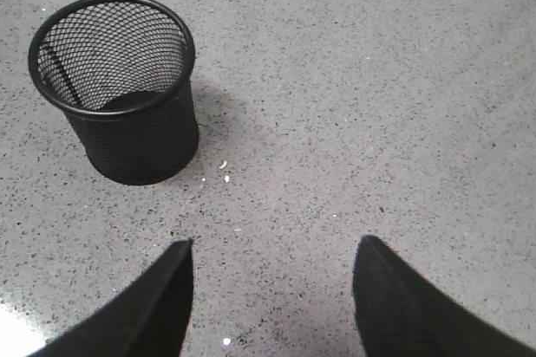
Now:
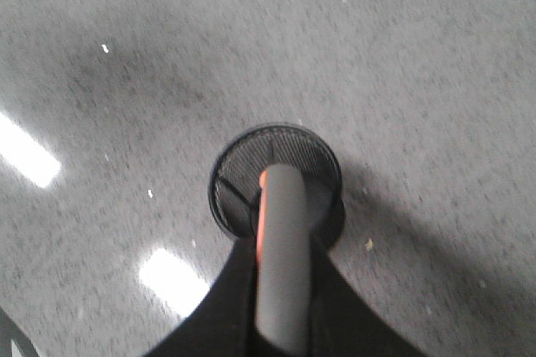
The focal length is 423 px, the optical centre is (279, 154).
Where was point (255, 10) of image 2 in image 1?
out of view
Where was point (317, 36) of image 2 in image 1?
out of view
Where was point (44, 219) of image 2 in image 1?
out of view
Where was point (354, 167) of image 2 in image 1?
[211, 89]
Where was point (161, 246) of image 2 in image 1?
out of view
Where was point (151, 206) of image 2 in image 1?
out of view
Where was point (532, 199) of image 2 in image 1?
[372, 125]
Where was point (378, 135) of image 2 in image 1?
[238, 63]
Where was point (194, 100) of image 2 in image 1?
[30, 10]
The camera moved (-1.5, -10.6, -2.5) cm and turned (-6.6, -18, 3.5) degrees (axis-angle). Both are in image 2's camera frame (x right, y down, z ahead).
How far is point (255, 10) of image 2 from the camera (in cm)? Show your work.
In image 1: out of view, so can't triangulate
Depth ≈ 45.7 cm
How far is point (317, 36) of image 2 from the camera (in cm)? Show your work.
In image 1: out of view, so can't triangulate
Depth ≈ 42.9 cm
